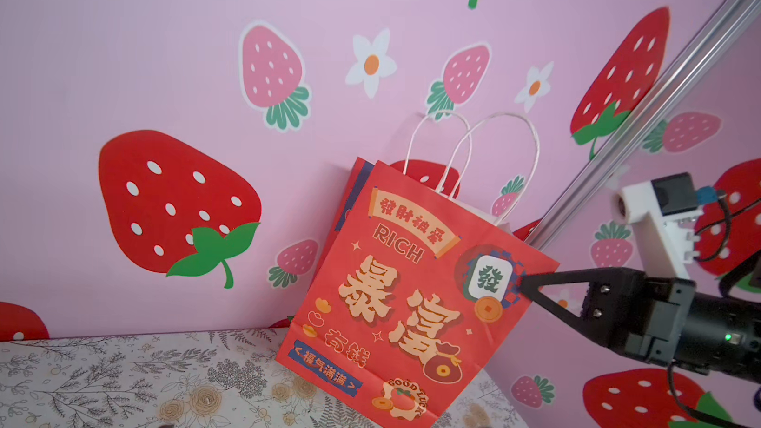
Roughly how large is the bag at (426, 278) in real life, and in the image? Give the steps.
Real span ≈ 27.8 cm
Opposite edges: (348, 405), (470, 208)
Span in the image = sqrt((470 - 348)^2 + (405 - 208)^2) = 232 px
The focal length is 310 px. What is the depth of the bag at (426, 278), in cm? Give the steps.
Depth = focal length * real span / span in the image = 310 * 27.8 / 232 = 37.1 cm
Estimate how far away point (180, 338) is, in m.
0.459
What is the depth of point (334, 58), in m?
0.321
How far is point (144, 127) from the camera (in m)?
0.289
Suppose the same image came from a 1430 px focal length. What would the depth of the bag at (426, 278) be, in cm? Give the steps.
Depth = focal length * real span / span in the image = 1430 * 27.8 / 232 = 171.4 cm
